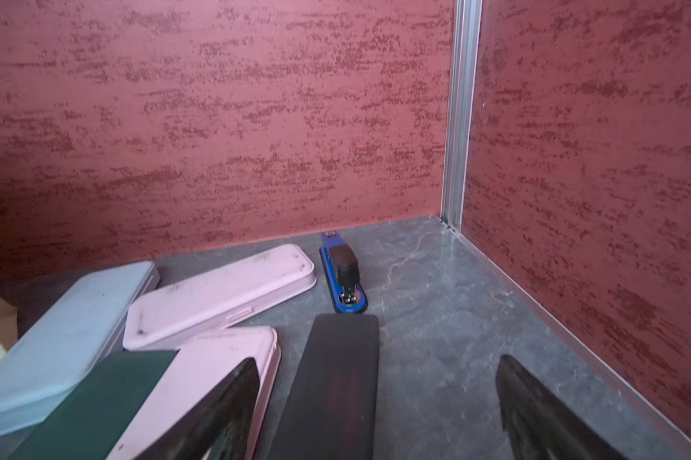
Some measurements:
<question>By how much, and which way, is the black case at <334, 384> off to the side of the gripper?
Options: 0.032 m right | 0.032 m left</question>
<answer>0.032 m left</answer>
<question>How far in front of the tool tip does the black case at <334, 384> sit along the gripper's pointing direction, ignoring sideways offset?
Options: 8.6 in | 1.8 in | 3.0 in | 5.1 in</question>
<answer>3.0 in</answer>
